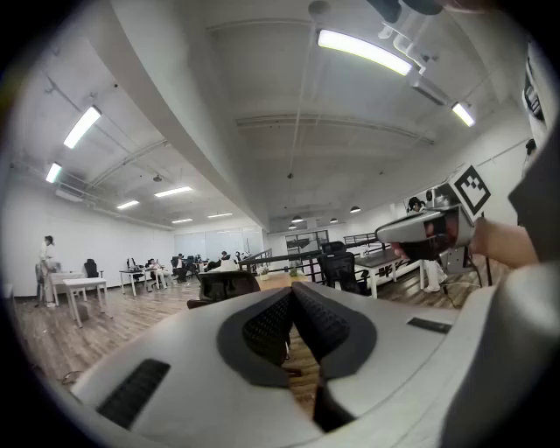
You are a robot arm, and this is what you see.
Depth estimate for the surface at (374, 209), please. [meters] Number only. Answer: 5.868
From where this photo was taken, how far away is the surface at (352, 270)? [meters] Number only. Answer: 1.385
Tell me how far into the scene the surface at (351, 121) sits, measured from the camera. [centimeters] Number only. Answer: 196.8
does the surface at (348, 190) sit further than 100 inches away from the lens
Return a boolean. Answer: true
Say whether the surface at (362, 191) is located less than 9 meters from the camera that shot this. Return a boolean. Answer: true
